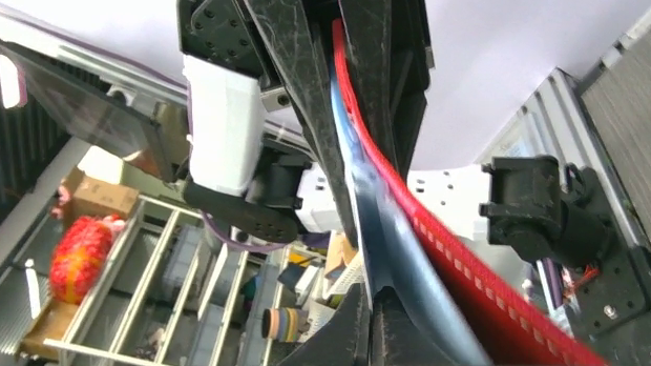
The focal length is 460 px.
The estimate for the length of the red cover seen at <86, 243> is 0.66 m.
